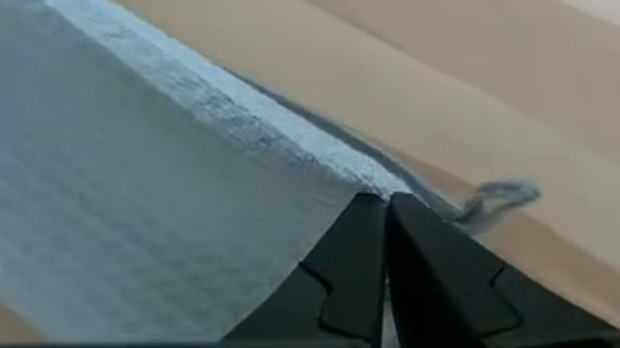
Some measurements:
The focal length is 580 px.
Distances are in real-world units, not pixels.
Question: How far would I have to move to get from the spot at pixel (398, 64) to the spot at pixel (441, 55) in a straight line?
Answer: ~1.5cm

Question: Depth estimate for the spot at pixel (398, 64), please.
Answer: Looks like 19.7cm.

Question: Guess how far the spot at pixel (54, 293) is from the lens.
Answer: Around 19.5cm.

